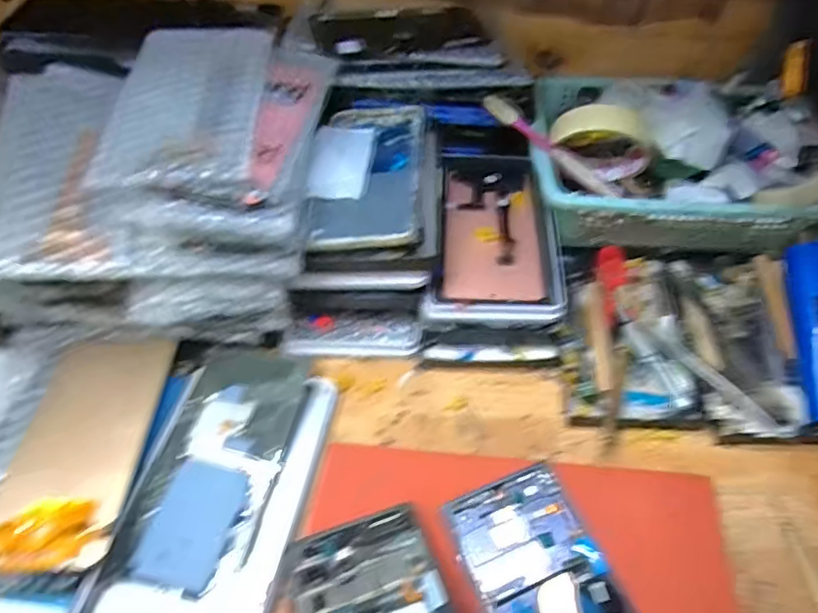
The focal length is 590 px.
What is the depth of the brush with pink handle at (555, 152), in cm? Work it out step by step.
Edge pixels: (485, 96), (615, 197)
Real span ≈ 13.9 cm
Span in pixels = √((615 - 485)² + (197 - 96)²) = 165 px
Depth = focal length · real span / span in pixels = 590 · 13.9 / 165 = 49.7 cm
